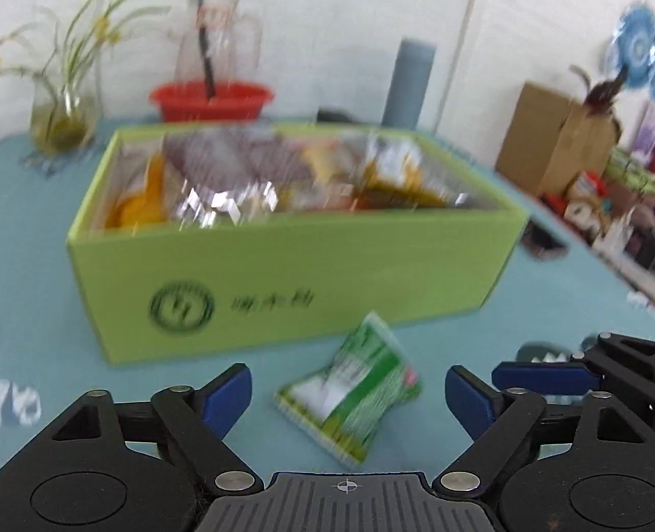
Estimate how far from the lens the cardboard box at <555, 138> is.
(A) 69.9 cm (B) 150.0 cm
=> A
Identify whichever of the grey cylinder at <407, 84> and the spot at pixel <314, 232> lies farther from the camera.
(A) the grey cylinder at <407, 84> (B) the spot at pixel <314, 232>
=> A
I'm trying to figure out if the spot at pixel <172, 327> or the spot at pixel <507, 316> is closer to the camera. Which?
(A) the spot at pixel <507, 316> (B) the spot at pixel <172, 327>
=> B
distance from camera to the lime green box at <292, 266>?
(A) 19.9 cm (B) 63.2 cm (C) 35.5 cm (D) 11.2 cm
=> A
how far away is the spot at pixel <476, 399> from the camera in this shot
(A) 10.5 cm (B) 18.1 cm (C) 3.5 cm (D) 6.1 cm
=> A
